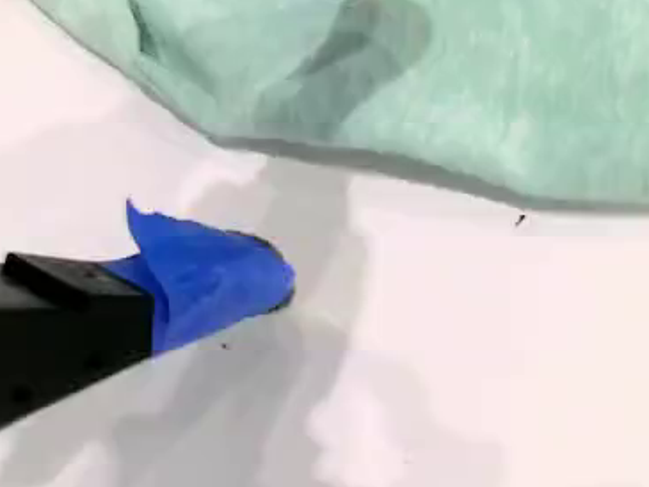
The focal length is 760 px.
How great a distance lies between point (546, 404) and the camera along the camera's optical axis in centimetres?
12.7

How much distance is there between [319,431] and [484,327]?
0.127 ft

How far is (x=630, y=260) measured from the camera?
13.1 cm

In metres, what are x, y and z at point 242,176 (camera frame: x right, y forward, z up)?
(-0.019, 0.182, 0.017)

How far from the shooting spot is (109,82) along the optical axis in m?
0.219

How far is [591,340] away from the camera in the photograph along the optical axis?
0.416ft

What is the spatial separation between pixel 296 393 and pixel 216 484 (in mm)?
25

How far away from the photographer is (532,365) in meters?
0.130

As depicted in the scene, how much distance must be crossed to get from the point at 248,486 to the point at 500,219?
0.247ft

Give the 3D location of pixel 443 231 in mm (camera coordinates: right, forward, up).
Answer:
(24, 151, 3)

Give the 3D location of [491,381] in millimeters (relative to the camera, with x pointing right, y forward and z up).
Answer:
(30, 132, -27)

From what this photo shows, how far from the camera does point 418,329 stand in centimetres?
14.5

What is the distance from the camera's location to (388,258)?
0.154m

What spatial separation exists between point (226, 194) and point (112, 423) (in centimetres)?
6.2

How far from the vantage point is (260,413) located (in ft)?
0.504

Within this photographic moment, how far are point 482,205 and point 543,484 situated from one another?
59 millimetres

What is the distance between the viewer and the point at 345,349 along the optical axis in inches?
5.92
